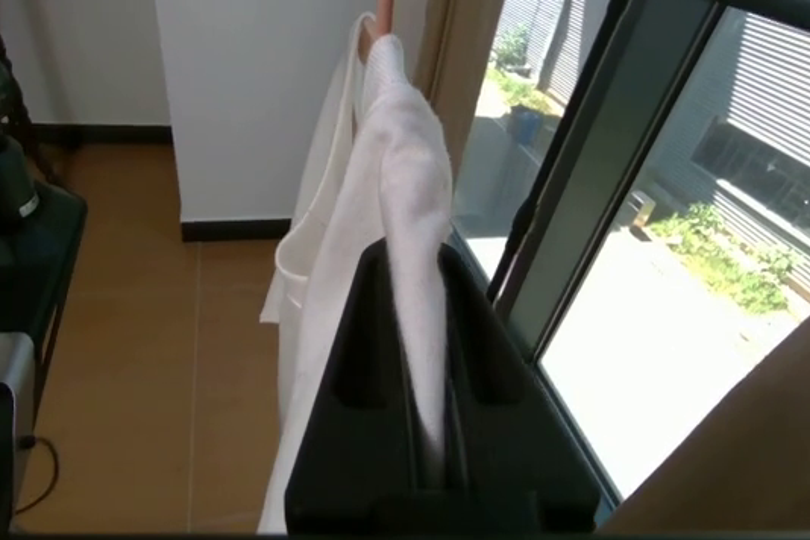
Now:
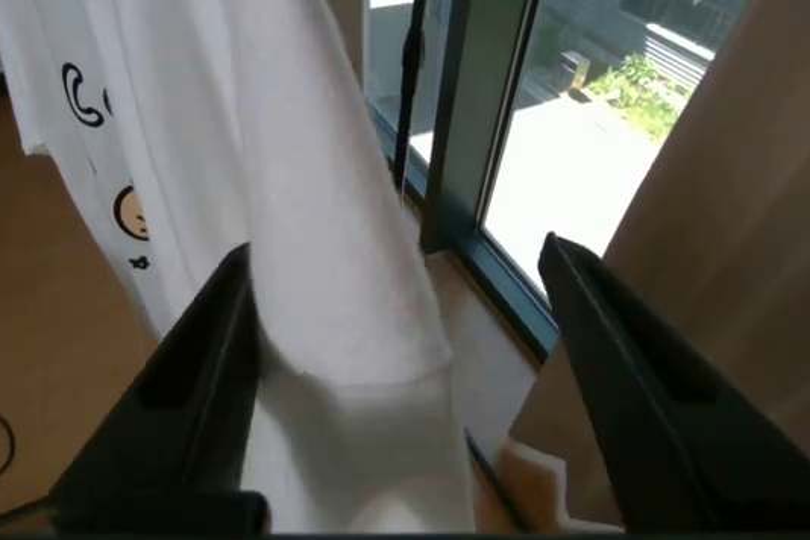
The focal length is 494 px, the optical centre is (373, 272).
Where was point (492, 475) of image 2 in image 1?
out of view
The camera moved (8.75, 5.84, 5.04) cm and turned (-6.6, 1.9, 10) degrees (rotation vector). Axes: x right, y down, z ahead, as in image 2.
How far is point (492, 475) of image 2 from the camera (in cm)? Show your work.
In image 1: out of view, so can't triangulate
Estimated depth ≈ 114.3 cm
